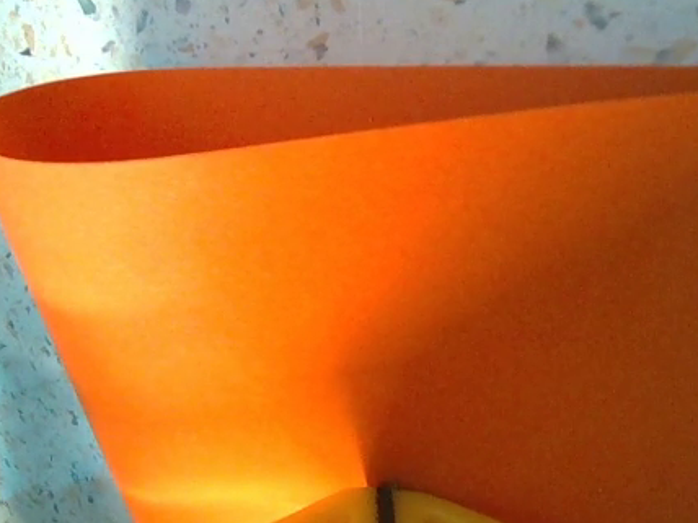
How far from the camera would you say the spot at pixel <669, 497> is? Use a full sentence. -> Relative to the camera, the spot at pixel <669, 497> sits at a depth of 6.6 cm.
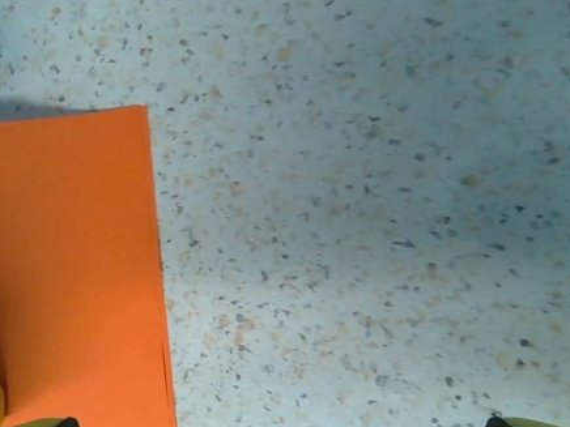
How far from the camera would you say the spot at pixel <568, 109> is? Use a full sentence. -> Relative to the camera, the spot at pixel <568, 109> sits at a depth of 12.1 cm.
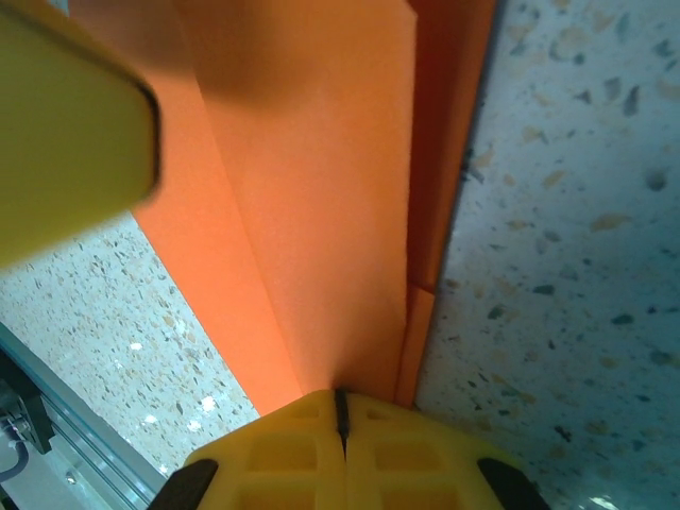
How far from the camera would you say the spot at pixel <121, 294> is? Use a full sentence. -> Relative to the camera, the spot at pixel <121, 294> sits at a depth of 14.1 cm.
